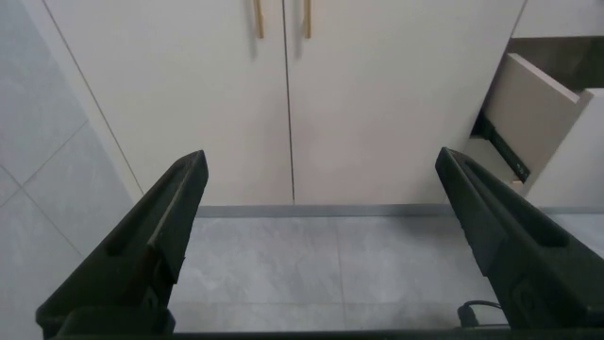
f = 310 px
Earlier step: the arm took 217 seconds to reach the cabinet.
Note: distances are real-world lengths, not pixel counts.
- Measure pixel column 369, row 140 to pixel column 382, row 178, straight line. Use a full sentence.
- In the real scene, pixel column 369, row 140 and pixel column 382, row 178 are separated by 13.9 cm, point to point.
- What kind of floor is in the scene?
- The floor is covered in grey tiles.
- Estimate how far the cabinet doors seen at column 359, row 94 lies from pixel column 41, row 263 in the physical scene. Use a full sentence.
- From pixel column 41, row 263 to the cabinet doors seen at column 359, row 94 it is 67.0 cm.
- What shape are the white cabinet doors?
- Rectangular
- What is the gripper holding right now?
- Nothing, it is empty.
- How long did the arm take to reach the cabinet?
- 217 seconds
- Judging from the image, how far is pixel column 263, row 192 from pixel column 214, row 145? Use a full sentence.
- The distance from pixel column 263, row 192 to pixel column 214, row 145 is 19.5 cm.
- Can you estimate how far pixel column 40, row 199 is from pixel column 26, row 221? Use a full sentence.
- The direct distance between pixel column 26, row 221 and pixel column 40, row 199 works out to 4.2 cm.
